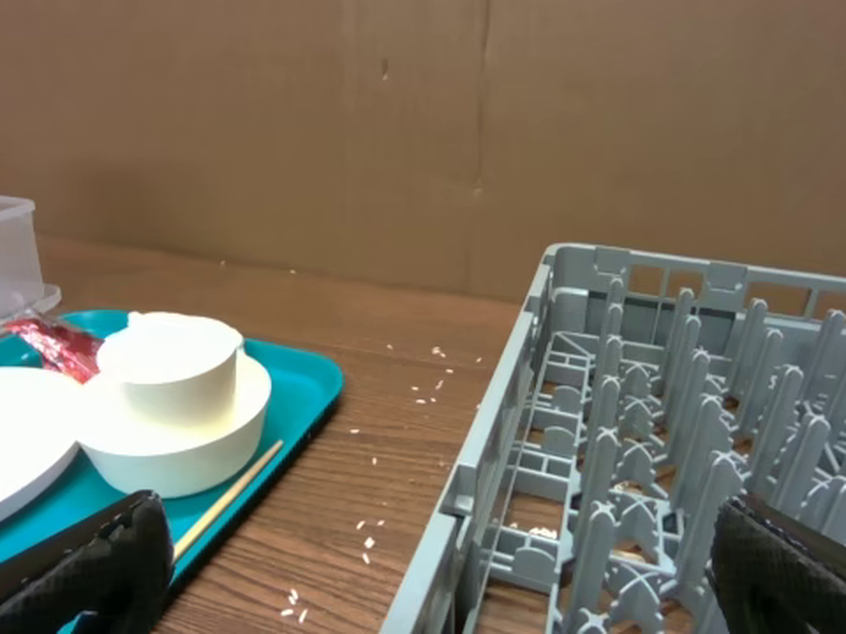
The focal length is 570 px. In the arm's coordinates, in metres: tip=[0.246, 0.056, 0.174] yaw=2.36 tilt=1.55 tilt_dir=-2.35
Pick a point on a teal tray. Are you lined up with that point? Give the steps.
Teal tray: pixel (305, 372)
Going straight down, the gripper lands: below the image
Offset right in the image ≈ -0.107 m
Offset up in the image ≈ 0.336 m
Image right, in the arm's axes = (cos(yaw), sin(yaw)) = (cos(2.36), sin(2.36)) = (-0.710, 0.704)
Image up, in the arm's axes = (-sin(yaw), cos(yaw)) = (-0.704, -0.710)
Move = offset right · image right + offset up · image up = -0.107 · (-0.710, 0.704) + 0.336 · (-0.704, -0.710) = (-0.161, -0.314) m
Goal = tip + move = (0.246, 0.056) + (-0.161, -0.314) = (0.085, -0.258) m
Length of the move = √((-0.161)² + (-0.314)²) = 0.353 m
Lined up (within 0.02 m)? 0.353 ≥ 0.02, so no
